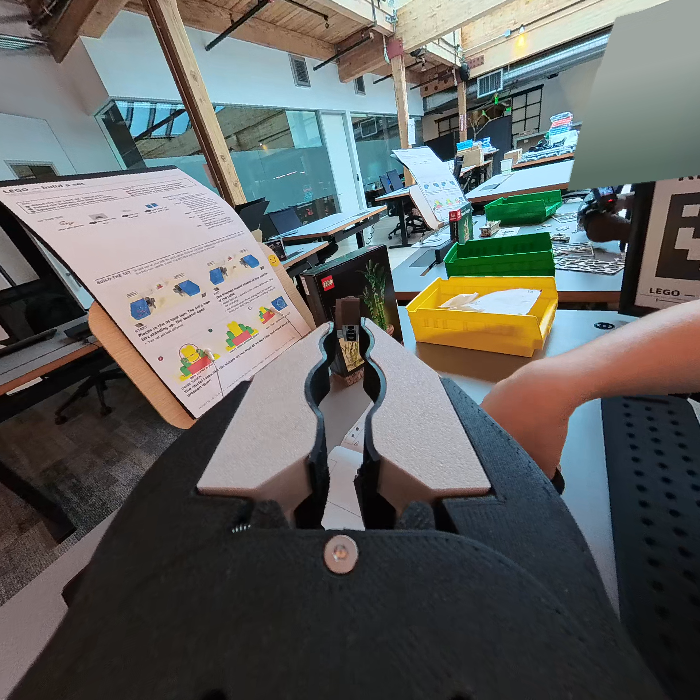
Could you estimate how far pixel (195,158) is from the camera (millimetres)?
around 3976 millimetres
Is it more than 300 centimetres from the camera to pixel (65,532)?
no
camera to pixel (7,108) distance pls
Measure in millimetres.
around 2922 millimetres
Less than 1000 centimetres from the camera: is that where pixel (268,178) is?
yes
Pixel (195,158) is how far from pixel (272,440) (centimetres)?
around 513.1 centimetres
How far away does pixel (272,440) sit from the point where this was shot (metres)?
around 0.075 metres
